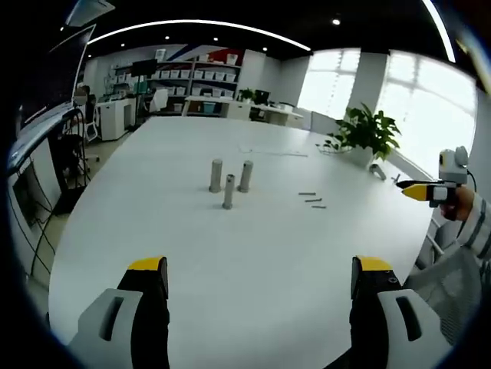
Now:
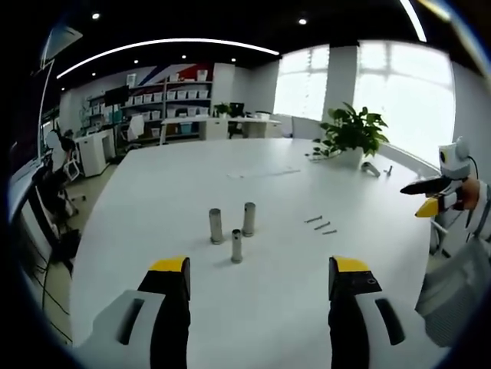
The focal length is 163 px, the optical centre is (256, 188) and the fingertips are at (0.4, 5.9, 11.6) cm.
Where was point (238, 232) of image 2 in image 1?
[232, 178]
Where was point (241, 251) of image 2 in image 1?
[231, 199]
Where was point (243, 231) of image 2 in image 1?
[239, 186]
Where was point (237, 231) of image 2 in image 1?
[231, 176]
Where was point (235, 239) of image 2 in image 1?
[228, 183]
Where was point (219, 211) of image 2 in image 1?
[221, 163]
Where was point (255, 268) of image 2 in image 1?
[242, 217]
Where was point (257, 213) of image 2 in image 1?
[253, 173]
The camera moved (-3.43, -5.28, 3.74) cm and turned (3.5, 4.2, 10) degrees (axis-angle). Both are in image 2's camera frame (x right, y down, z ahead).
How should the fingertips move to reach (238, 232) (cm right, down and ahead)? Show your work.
Same point in image 1: (232, 178)
Lens distortion: small
With the camera's turn undone = (232, 178) rotated by (-3.5, -4.2, -10) degrees = (219, 193)
Parallax in y = 193 - 232 = -39 px
Pixels from centre = 193 - 188 = 5 px
Depth = (focal length × move down - pixels from centre × move ahead) / parallax = (163 × (-5.28) - 5 × 3.74) / (-39) = (-860.64 - 18.7) / (-39) = -879.34 / (-39) = 22.5 cm
Right of the camera ≈ -2.5 cm
Down from the camera ≈ 6.3 cm
Offset = (right, down, depth) - fingertips = (-2.5, 6.3, 22.5) - (0.4, 5.9, 11.6) = (-2.9, 0.4, 10.9) cm
Between the fingers? no
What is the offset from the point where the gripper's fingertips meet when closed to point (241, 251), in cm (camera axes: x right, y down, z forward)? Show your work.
Same point in image 1: (231, 199)
Lens distortion: too large to triangulate
Depth by eye ≈ 23.7 cm
Right of the camera ≈ -2.4 cm
Down from the camera ≈ 9.8 cm
Offset = (right, down, depth) - fingertips = (-2.4, 9.8, 23.7) - (0.4, 5.9, 11.6) = (-2.8, 3.9, 12.1) cm
Between the fingers? no
